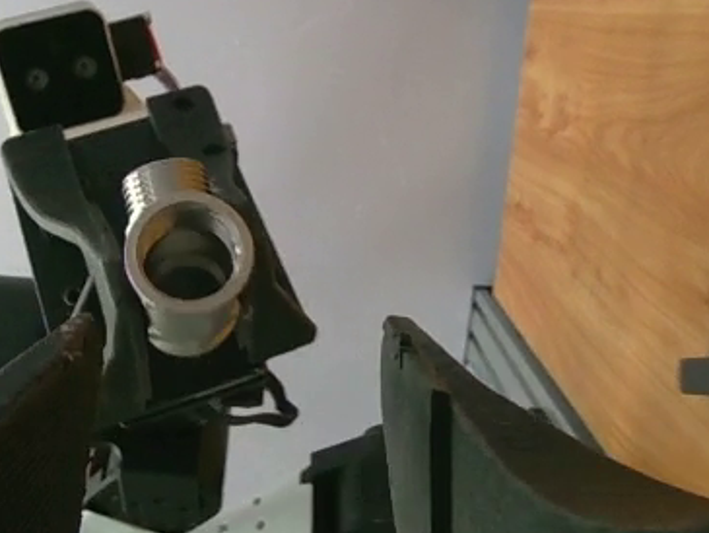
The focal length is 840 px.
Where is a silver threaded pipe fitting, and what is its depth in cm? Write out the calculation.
Position in the image: (191, 255)
Opposite edges: (186, 160), (192, 356)
Apparent size = sqrt((192 - 186)^2 + (356 - 160)^2) = 196 px
True size: about 4.3 cm
Depth = focal length * true size / apparent size = 840 * 4.3 / 196 = 18.4 cm
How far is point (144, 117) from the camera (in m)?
0.297
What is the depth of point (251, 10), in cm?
70.2
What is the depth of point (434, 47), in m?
0.706
